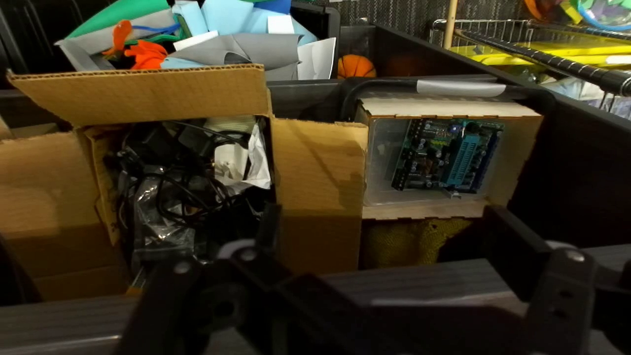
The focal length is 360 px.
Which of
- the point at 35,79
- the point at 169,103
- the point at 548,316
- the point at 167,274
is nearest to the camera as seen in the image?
the point at 548,316

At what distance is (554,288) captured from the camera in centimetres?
9.3

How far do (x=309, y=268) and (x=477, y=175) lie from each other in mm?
247

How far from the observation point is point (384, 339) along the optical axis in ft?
0.24

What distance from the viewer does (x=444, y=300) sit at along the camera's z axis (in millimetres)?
165

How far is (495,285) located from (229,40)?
572 mm

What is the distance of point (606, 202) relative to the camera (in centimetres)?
36.0

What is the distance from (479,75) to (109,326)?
53.8 cm

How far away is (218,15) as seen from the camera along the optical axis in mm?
640

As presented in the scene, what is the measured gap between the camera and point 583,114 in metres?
0.38

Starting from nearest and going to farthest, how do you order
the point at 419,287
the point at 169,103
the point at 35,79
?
the point at 419,287 → the point at 35,79 → the point at 169,103

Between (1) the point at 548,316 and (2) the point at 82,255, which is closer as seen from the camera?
(1) the point at 548,316

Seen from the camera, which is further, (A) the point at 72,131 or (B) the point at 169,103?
(A) the point at 72,131

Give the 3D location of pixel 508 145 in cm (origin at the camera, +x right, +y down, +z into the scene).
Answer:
(23.4, -3.9, 44.1)

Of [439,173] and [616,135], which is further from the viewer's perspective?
[439,173]

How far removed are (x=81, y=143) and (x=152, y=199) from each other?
9.4cm

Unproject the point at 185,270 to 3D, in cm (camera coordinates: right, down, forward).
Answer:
(-3.7, 2.7, 10.3)

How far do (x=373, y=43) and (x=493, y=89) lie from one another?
682mm

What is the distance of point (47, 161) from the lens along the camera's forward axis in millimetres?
377

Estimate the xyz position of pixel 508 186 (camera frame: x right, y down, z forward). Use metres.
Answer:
(0.245, 0.011, 0.462)

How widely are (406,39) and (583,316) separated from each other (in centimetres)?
80.7

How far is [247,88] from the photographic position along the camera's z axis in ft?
1.04

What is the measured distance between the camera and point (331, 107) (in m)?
0.51
